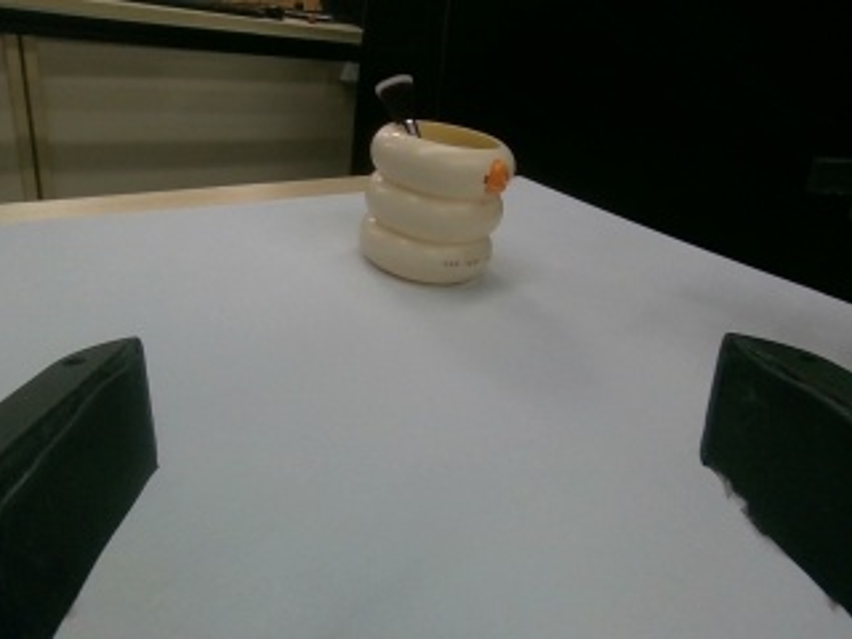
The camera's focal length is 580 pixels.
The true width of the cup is 94 millimeters.
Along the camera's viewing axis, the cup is 368 millimeters out.
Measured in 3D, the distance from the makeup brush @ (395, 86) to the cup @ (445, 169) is 79 millimeters.
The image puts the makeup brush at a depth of 399 millimeters.
